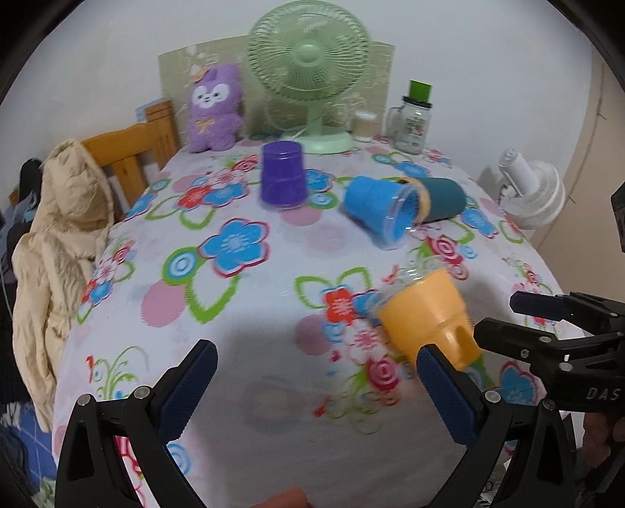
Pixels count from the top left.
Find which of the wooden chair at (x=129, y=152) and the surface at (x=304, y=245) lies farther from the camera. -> the wooden chair at (x=129, y=152)
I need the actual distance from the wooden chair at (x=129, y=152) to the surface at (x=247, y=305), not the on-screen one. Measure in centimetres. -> 63.5 centimetres
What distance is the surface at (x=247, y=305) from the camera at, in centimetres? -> 21.6 centimetres
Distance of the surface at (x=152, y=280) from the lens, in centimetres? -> 22.8 centimetres
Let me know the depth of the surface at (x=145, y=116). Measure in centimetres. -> 39.9 centimetres
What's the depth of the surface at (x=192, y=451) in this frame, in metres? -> 0.126 metres
